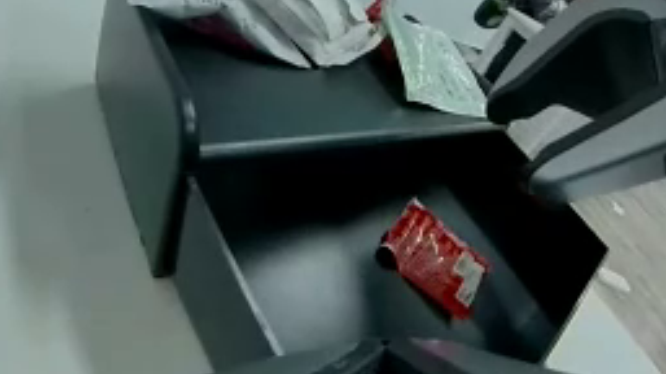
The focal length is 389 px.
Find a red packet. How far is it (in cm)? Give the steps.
Position in the image: (433, 255)
Edges: (392, 226), (475, 293)
Span in the image = sqrt((475 - 392)^2 + (293 - 226)^2) = 107 px
Real span ≈ 6.5 cm
Depth = focal length * real span / span in the image = 389 * 6.5 / 107 = 23.6 cm
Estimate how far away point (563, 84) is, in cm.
20.3
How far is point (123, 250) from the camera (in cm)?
15.3
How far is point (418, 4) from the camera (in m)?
3.055
